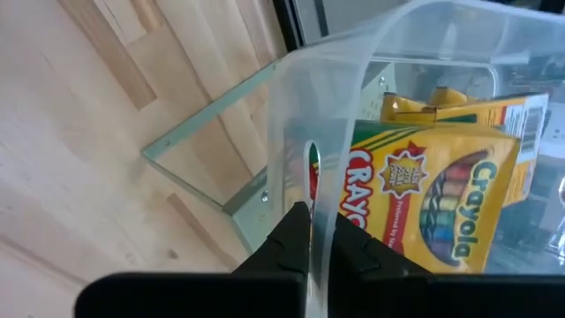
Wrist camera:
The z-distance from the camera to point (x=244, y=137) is 375mm.
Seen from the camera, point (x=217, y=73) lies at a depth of 322mm.
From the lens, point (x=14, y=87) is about 206mm away.
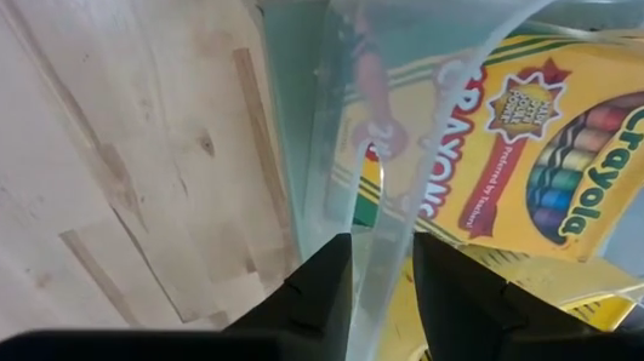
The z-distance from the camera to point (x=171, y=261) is 369mm.
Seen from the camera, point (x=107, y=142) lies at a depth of 288mm.
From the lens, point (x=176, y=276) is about 382mm away.
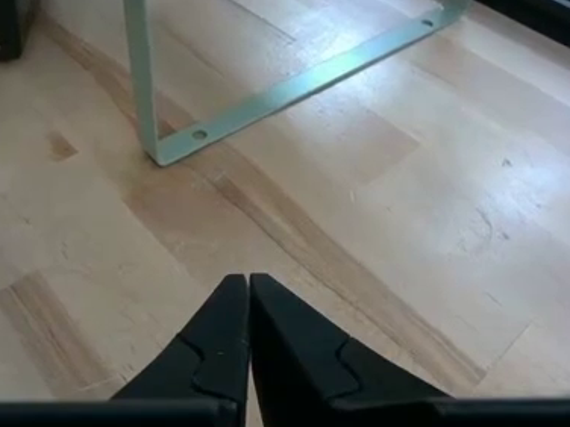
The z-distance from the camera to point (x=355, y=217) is 216mm.
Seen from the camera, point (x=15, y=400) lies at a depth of 147mm.
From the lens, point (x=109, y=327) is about 168mm away.
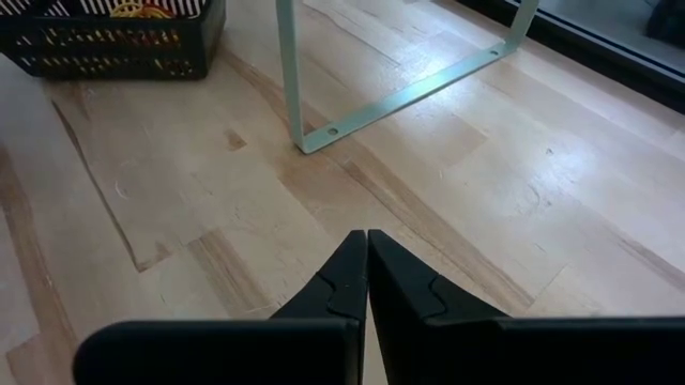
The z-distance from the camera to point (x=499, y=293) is 171mm.
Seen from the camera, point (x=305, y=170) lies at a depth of 214mm.
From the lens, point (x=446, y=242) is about 188mm away.
